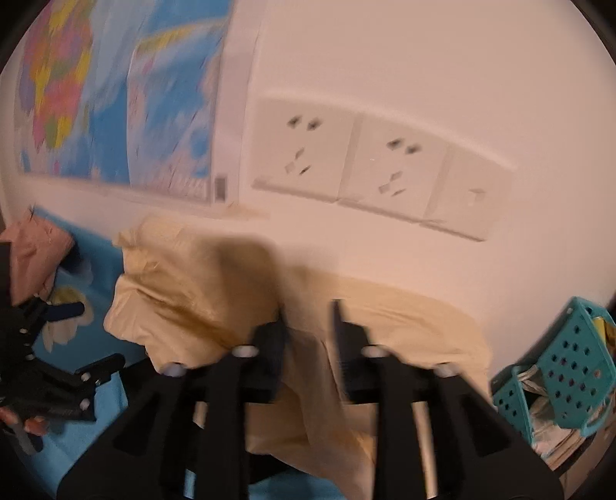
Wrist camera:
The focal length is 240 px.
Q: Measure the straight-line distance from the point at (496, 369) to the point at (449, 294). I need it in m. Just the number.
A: 0.242
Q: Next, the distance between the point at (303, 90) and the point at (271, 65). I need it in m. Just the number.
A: 0.033
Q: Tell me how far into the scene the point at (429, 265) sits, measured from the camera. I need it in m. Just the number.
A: 0.207
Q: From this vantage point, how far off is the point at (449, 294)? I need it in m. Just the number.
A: 0.221
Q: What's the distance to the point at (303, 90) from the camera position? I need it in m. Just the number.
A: 0.146
